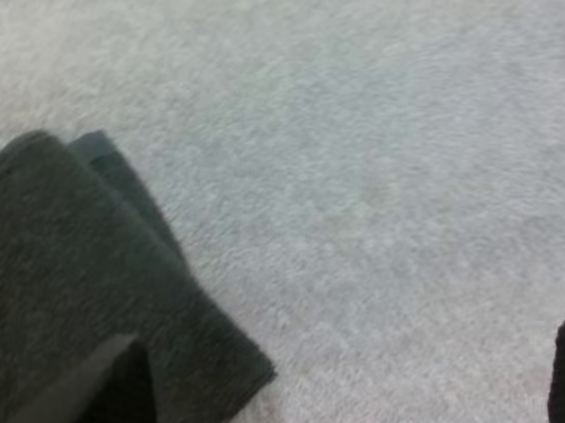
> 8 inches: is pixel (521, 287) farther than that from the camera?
yep
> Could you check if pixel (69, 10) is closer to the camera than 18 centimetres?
nope
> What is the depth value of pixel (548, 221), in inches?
Roughly 14.1 inches from the viewpoint.
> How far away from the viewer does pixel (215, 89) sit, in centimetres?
Somewhere near 36.3 centimetres.
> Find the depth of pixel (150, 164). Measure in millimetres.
I'd say 355 millimetres.
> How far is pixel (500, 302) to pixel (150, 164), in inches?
roughly 7.6 inches
